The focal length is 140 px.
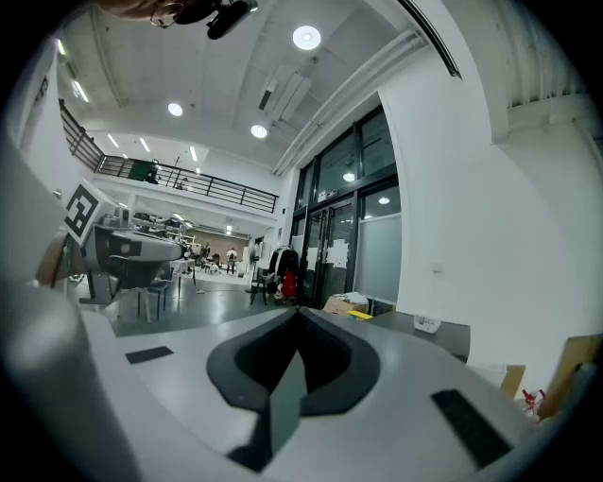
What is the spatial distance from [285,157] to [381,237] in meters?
4.61

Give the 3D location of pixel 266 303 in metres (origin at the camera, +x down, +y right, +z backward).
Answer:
(1.498, -0.841, -3.185)

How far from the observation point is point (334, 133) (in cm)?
328.0

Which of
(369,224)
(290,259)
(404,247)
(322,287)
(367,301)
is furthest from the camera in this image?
(290,259)

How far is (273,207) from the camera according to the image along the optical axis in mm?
5666

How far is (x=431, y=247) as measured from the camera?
1.11m

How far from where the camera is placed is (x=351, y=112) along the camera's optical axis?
254.5 cm

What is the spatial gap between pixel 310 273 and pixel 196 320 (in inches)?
97.90

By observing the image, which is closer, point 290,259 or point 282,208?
point 290,259

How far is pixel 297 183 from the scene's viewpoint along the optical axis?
4.94 meters

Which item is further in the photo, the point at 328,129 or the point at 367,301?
the point at 328,129

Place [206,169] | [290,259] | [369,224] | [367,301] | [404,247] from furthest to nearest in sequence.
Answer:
1. [206,169]
2. [290,259]
3. [369,224]
4. [367,301]
5. [404,247]

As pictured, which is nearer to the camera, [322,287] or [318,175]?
[322,287]

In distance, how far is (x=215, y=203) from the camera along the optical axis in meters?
4.36

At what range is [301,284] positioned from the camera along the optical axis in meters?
3.60

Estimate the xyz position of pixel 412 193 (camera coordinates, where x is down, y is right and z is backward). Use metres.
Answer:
(-0.540, 1.271, -1.332)

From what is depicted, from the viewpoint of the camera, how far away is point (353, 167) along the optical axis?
2831 mm

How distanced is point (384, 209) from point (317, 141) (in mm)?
3082

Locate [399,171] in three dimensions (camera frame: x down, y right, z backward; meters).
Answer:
(-0.885, 1.255, -1.495)

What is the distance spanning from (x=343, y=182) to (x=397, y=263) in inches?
84.92

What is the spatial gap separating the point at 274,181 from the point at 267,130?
86.03 inches

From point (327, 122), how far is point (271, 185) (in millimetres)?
3363

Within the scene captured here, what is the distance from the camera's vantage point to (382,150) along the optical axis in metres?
2.22
